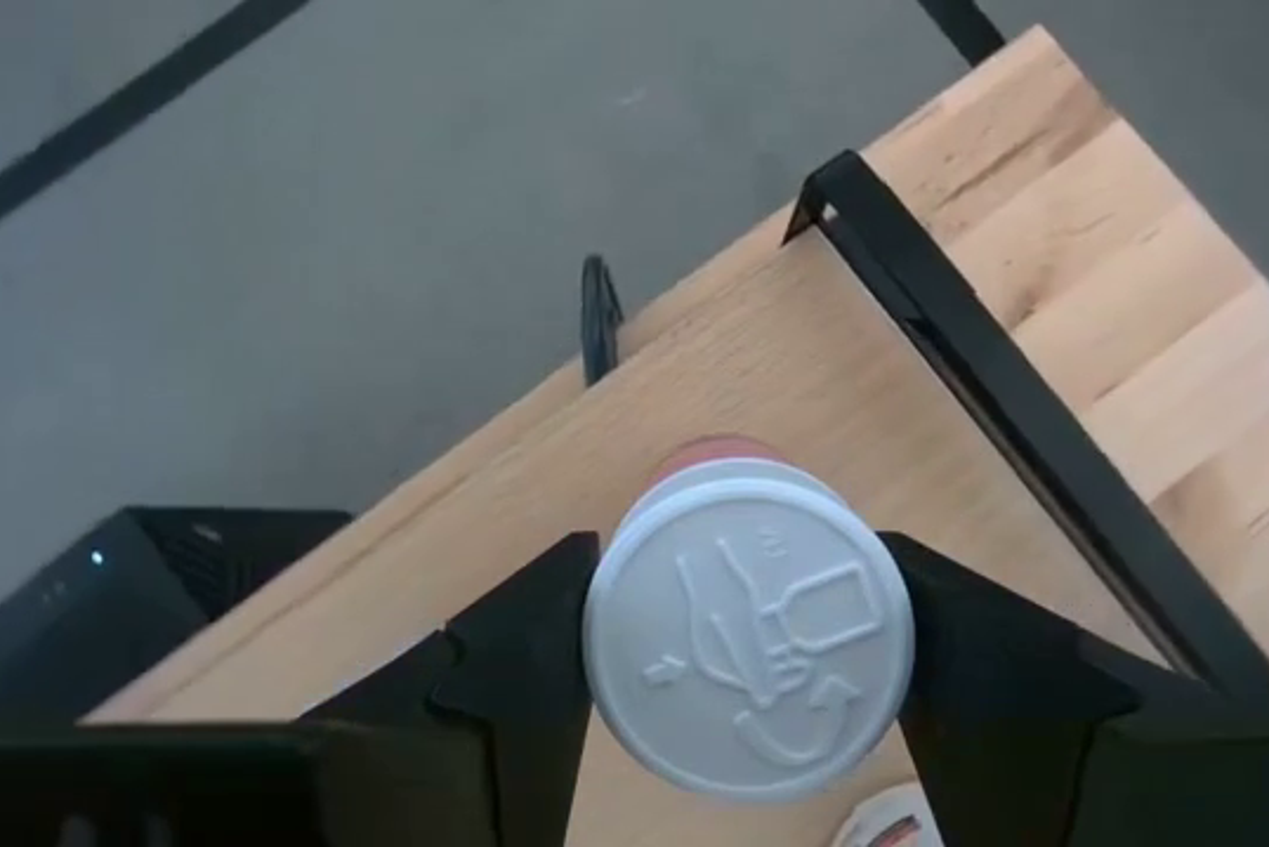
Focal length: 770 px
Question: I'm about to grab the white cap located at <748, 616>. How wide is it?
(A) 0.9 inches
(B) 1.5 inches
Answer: B

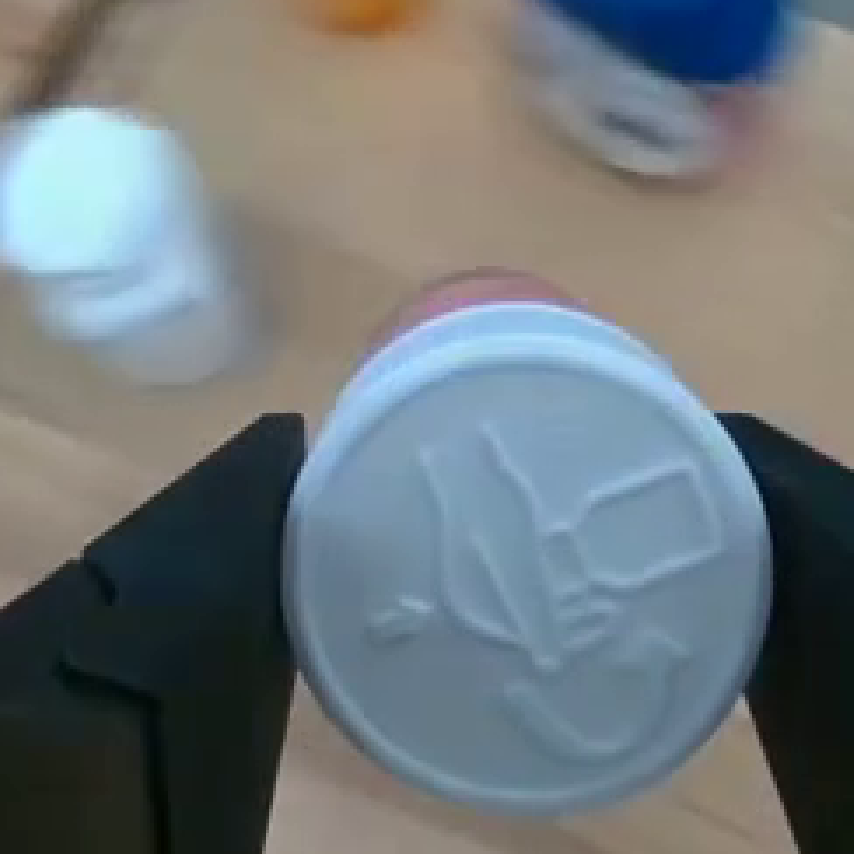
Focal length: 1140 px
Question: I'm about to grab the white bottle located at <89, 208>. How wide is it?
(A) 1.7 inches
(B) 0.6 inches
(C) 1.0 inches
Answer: A

